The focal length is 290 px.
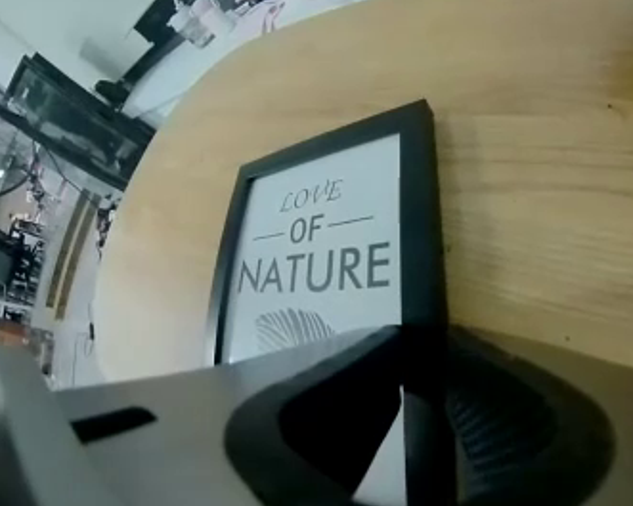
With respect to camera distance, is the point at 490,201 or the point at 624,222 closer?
the point at 624,222

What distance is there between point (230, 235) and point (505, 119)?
17.8 centimetres

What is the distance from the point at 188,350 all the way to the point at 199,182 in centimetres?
16.2

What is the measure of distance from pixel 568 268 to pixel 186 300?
0.878ft

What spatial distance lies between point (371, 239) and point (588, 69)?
14.7 centimetres

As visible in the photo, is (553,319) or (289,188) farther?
(289,188)

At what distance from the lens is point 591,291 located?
0.076 m

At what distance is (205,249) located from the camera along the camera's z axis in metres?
0.255

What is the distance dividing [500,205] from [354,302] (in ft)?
0.265

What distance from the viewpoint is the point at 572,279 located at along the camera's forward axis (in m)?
0.082

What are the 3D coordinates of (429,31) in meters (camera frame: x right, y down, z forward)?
(0.072, -0.162, 0.160)

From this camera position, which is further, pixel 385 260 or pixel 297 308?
pixel 297 308

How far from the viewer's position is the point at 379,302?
5.09 inches

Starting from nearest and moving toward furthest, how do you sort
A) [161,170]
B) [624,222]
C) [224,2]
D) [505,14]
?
1. [624,222]
2. [505,14]
3. [161,170]
4. [224,2]

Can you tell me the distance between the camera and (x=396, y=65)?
6.72 inches

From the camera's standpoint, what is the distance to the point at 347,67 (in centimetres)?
20.6

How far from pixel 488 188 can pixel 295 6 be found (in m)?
0.670

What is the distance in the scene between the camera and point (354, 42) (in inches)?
8.34

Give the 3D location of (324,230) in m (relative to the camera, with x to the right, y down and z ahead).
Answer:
(0.004, -0.012, 0.153)

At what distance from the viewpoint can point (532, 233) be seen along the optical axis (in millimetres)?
95

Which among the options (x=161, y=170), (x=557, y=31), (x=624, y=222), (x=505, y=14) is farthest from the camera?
(x=161, y=170)

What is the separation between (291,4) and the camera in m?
0.526

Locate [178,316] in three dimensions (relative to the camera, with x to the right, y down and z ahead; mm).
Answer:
(-117, 55, 257)
